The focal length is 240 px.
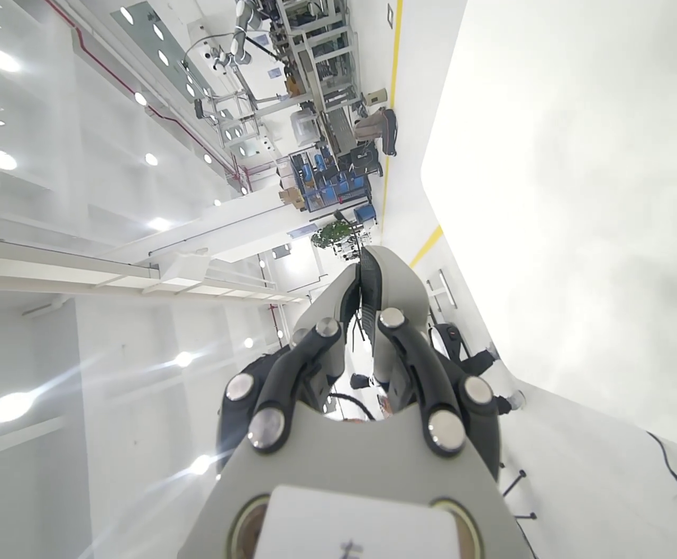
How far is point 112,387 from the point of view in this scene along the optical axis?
3.720 m

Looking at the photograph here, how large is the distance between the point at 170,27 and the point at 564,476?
8.324m

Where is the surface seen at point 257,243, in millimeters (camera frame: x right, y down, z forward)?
(-2267, -413, 5277)

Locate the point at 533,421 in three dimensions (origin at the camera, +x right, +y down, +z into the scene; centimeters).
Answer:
(147.6, 135.1, 199.5)

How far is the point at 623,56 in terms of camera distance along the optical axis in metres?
0.192

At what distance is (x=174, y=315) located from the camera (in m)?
4.909

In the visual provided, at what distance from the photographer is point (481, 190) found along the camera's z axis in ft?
1.436

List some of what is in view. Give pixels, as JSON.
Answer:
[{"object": "thin strip", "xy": [357, 247]}]

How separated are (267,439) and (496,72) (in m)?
0.449

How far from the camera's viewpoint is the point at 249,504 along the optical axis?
0.048 m

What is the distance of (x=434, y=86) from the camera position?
1668 mm

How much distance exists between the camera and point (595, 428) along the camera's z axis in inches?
52.69

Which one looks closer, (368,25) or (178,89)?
(368,25)

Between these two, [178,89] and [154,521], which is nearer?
[154,521]

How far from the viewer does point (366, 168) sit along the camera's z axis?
3972 mm

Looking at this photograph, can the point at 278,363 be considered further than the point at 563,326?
No

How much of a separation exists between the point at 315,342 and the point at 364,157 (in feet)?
13.373

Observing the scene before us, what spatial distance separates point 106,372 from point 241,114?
15.227 ft
